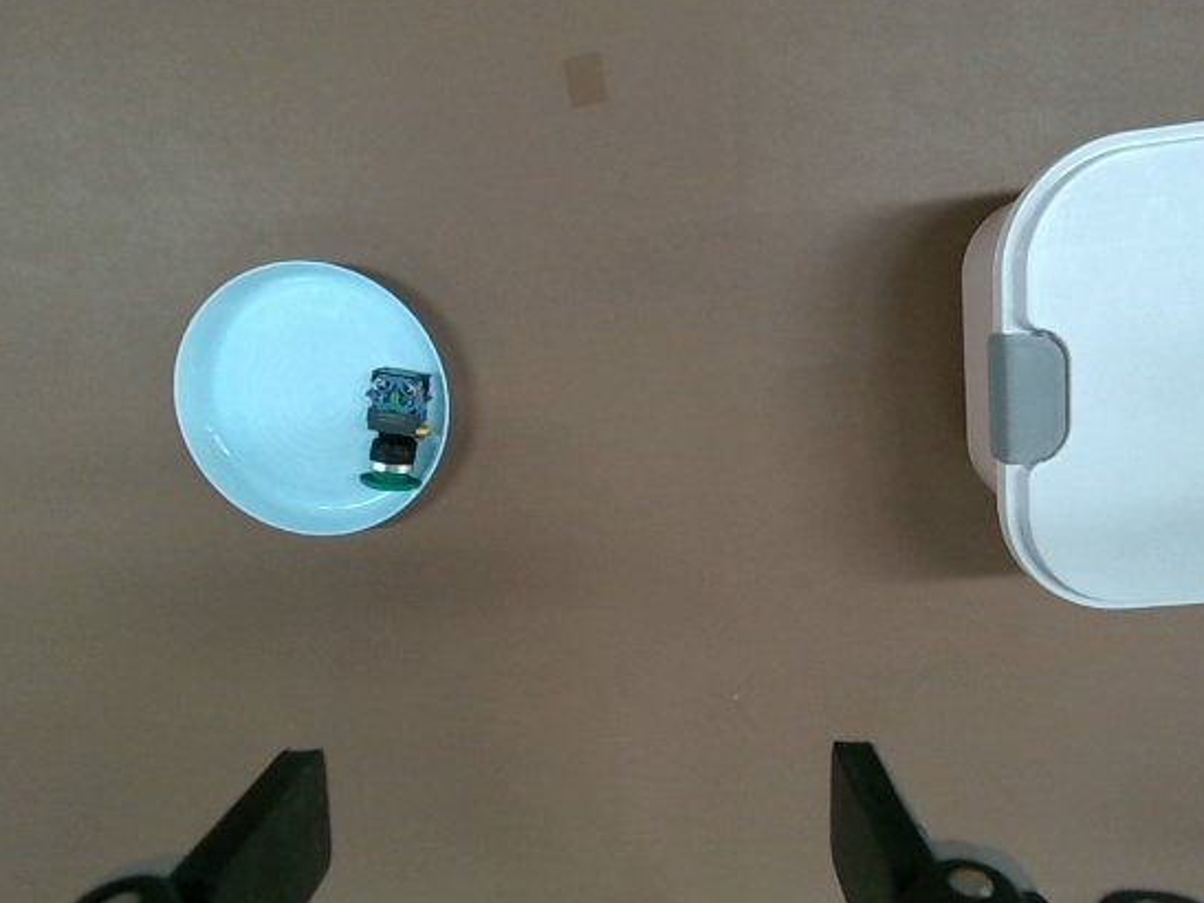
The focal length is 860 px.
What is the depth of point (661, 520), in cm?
59.4
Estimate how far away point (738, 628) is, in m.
0.610
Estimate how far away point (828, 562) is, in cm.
59.6
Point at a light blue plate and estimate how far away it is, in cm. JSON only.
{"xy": [282, 351], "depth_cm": 57.5}
